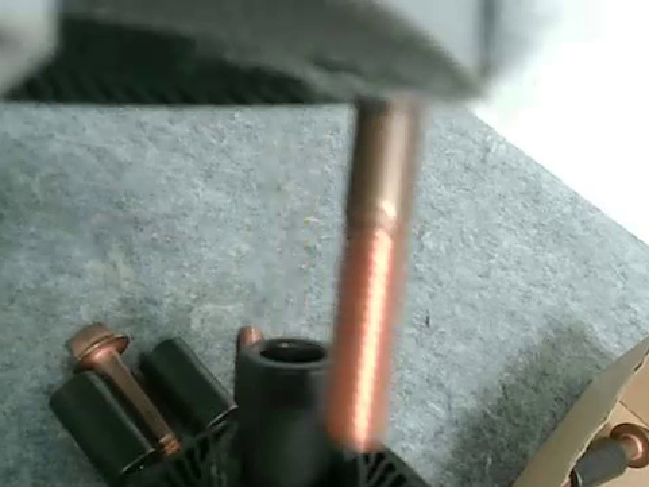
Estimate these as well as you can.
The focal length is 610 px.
Measured along its longest side, the copper bolt at <389, 127> is about 42 mm.
